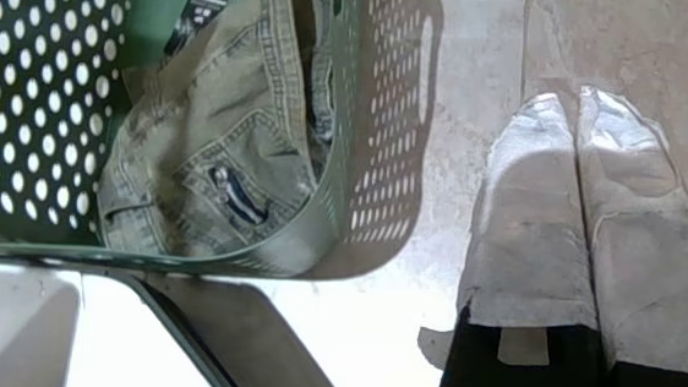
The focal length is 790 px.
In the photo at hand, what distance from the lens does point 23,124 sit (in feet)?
2.21

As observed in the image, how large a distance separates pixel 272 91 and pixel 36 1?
190mm

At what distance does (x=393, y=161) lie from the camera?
79.4 cm

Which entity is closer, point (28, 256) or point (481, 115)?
point (28, 256)

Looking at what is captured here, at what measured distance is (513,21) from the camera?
2.639ft

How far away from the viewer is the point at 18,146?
0.66 m

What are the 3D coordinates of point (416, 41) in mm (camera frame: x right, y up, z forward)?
(75, 157, 816)

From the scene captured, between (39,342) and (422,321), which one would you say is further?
(422,321)

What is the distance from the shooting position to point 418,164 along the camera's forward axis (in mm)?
789

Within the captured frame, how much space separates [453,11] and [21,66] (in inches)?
15.65

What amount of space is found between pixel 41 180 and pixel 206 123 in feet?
0.44

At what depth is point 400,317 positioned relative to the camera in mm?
760

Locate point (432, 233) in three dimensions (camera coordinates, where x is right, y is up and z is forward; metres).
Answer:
(0.086, -0.038, 0.772)

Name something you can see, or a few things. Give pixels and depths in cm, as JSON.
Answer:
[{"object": "basket", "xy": [26, 12], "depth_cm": 66.2}]

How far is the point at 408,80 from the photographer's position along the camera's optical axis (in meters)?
0.81

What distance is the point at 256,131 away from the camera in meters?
0.71

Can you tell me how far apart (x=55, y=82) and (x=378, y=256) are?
0.32m

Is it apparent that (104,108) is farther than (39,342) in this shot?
Yes
